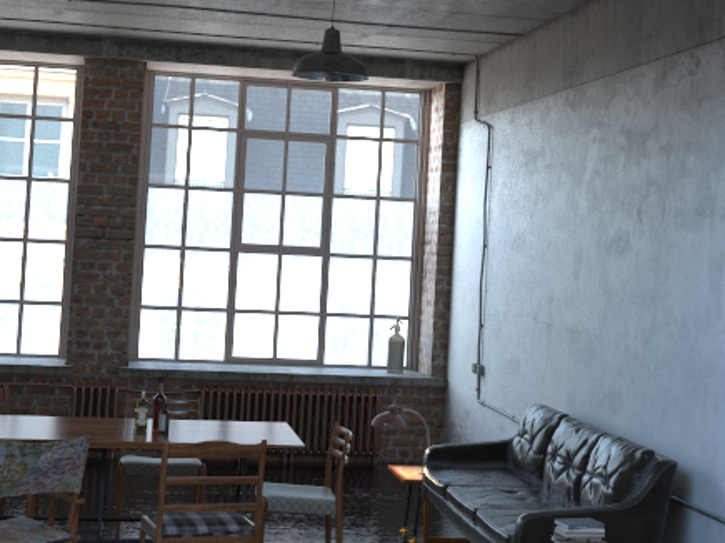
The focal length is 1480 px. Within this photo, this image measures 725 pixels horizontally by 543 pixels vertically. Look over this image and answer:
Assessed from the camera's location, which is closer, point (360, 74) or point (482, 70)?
point (360, 74)

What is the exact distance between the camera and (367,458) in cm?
1435

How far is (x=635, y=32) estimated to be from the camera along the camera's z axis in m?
9.28

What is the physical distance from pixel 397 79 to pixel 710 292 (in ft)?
22.3

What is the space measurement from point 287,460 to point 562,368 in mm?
4358

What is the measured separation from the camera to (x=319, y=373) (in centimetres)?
1420

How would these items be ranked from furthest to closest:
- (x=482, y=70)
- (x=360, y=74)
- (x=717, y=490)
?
1. (x=482, y=70)
2. (x=360, y=74)
3. (x=717, y=490)

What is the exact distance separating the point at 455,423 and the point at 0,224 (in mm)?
4813

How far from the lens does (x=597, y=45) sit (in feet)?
33.0

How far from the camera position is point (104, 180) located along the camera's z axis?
13.9 m

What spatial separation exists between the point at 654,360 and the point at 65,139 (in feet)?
25.2

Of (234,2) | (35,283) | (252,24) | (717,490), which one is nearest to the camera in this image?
(717,490)

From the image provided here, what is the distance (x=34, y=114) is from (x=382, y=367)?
4.28 meters

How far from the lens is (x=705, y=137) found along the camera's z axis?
805 centimetres

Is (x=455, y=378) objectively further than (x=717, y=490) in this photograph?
Yes

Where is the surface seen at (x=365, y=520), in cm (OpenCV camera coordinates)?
(3, 188, 1136)

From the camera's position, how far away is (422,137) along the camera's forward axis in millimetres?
15066

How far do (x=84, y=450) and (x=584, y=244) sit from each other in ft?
12.8

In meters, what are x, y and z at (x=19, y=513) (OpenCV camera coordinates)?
(-2.49, 1.75, 11.04)

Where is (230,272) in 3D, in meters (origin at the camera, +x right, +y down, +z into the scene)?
(-1.31, 0.00, 14.85)

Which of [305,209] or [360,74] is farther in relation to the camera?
[305,209]

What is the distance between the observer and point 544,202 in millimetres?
11238

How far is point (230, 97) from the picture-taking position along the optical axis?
14.8 meters
